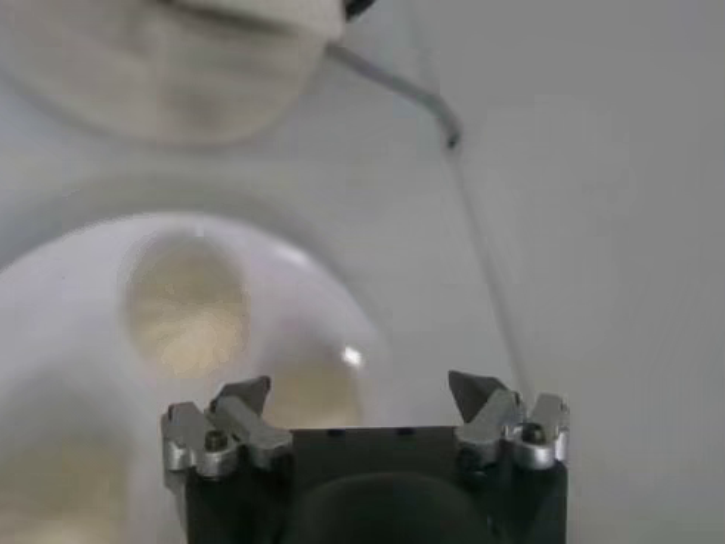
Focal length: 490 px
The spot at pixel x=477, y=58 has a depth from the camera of 52.7 centimeters.
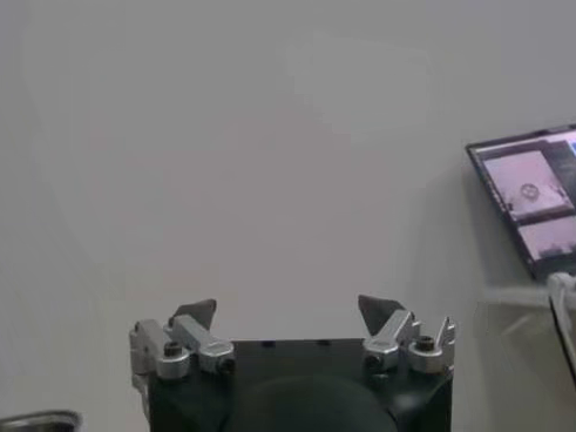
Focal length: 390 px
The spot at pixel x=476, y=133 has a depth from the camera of 72.9 centimeters.
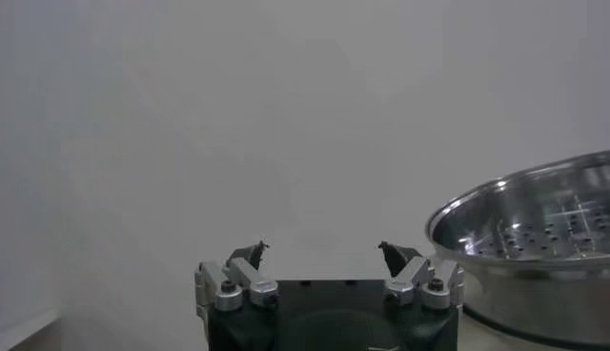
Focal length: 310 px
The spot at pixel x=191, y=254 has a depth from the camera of 60.7 centimeters.
